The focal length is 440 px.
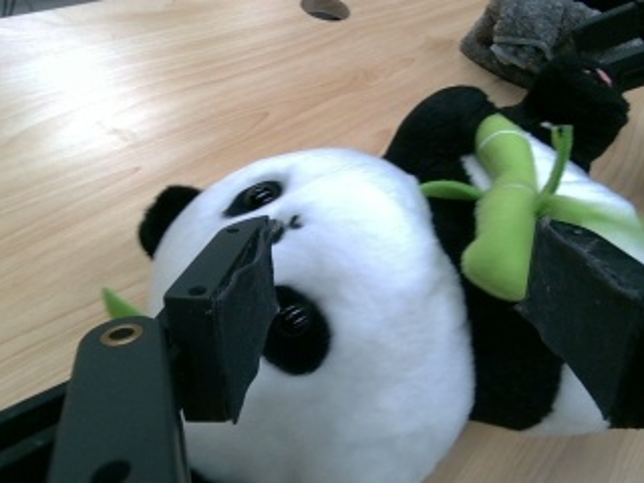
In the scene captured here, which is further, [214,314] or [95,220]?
[95,220]

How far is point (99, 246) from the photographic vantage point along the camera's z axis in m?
0.238

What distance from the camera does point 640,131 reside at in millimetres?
383

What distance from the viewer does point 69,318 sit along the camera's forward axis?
213mm

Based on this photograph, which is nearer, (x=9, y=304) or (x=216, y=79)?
(x=9, y=304)

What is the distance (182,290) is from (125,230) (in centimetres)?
19.2

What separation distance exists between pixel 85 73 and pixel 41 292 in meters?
0.177

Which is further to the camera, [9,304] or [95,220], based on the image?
[95,220]

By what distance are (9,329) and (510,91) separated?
0.404m

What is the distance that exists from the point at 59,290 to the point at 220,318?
18.6 cm

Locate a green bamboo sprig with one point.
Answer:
[510,216]

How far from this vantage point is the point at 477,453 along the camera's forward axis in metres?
0.198

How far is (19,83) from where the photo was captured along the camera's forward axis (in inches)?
11.93

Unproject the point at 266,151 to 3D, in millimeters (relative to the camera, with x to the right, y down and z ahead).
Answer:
(-36, -60, 297)

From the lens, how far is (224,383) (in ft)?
0.241

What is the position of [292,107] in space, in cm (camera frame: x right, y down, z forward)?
(-2.1, -10.0, 32.9)

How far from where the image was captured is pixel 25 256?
0.753ft

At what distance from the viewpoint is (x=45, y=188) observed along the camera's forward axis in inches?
10.07
